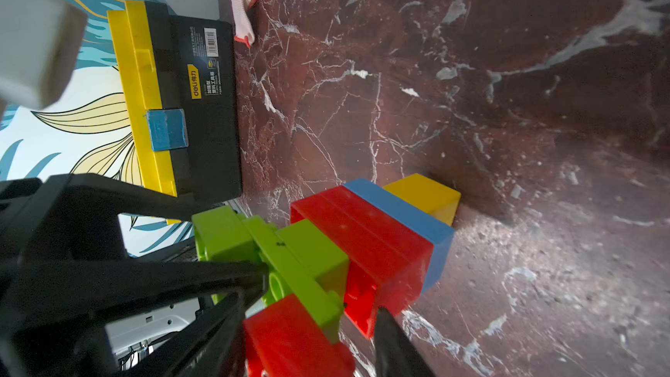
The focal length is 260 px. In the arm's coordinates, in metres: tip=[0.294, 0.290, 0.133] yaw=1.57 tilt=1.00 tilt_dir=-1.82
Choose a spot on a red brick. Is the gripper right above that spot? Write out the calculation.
Red brick: pixel (297, 344)
Spot straight below the gripper: (362, 292)
Gap right in the picture ≈ 0.012 m (measured in the arm's xy plane; from this camera angle, the point appears left of the landing spot)
Gap up in the picture ≈ 0.006 m (measured in the arm's xy plane; from this camera angle, the point appears below the landing spot)
Picture right, in the arm's axes = (cos(yaw), sin(yaw)) = (cos(1.57), sin(1.57)) = (0.001, 1.000)
Picture up, in the arm's axes = (-sin(yaw), cos(yaw)) = (-1.000, 0.001)
Move = gap right * picture right + gap up * picture up = 0.012 * (0.001, 1.000) + 0.006 * (-1.000, 0.001) = (-0.006, 0.012) m
Target = tip + move = (0.294, 0.290) + (-0.006, 0.012) = (0.288, 0.302) m
Length of the move = sqrt((-0.006)^2 + 0.012^2) = 0.013 m
Lined up (within 0.02 m)? 0.013 < 0.02, so yes
